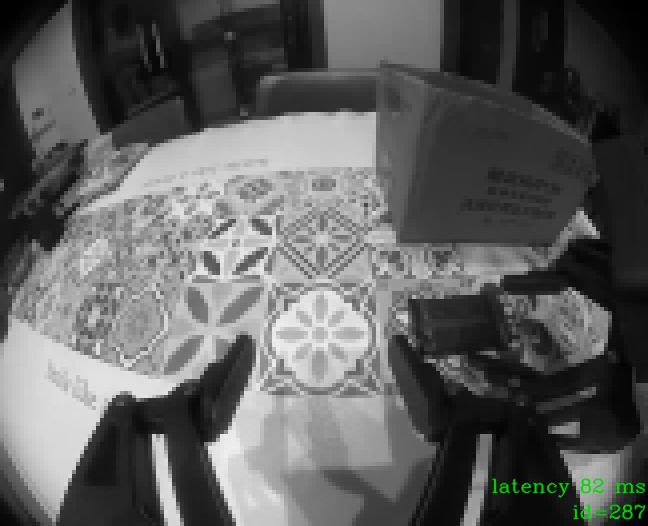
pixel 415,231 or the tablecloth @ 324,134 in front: pixel 415,231
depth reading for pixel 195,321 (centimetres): 20
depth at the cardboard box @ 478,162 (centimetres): 15
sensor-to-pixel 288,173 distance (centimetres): 33
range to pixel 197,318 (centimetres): 20
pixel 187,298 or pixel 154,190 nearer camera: pixel 187,298
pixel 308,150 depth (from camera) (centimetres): 38
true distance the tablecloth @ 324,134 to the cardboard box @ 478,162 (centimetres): 34
